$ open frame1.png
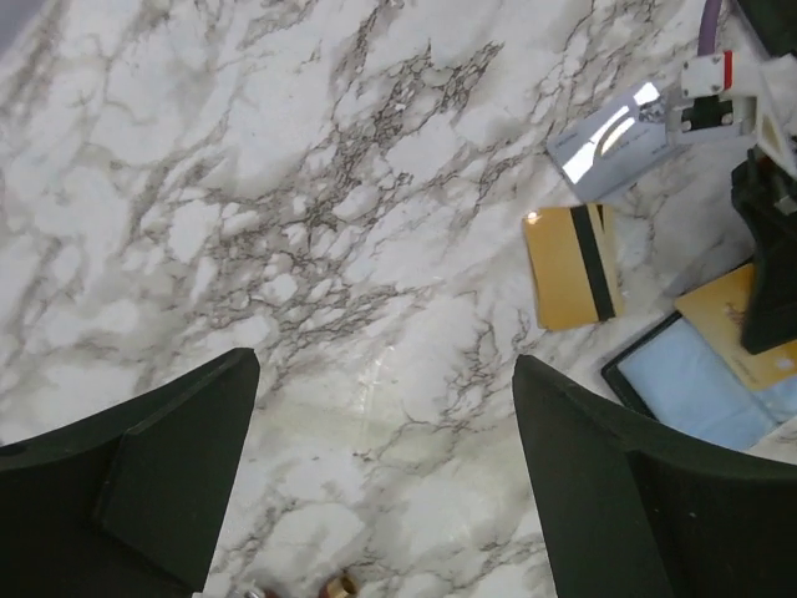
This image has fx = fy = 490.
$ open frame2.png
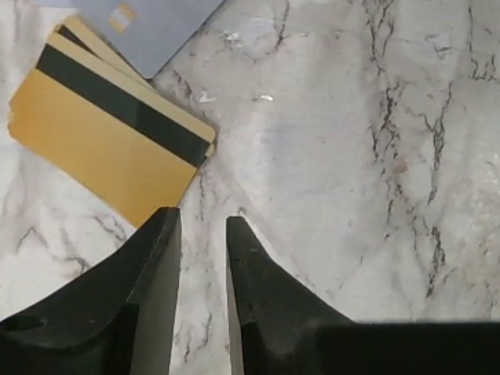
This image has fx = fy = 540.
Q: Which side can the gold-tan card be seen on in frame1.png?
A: right
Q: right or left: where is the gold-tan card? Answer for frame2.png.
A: left
